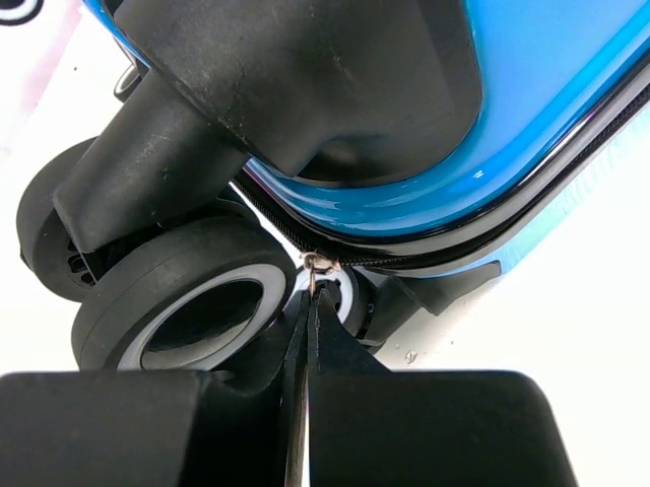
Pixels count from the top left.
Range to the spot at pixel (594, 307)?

20.8 cm

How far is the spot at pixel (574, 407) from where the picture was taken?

19.9 cm

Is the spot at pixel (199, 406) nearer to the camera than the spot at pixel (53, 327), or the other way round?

the spot at pixel (199, 406)

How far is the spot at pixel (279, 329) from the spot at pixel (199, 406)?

7.1 cm

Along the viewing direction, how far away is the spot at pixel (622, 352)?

19.7 cm

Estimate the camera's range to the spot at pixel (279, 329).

10.2 cm

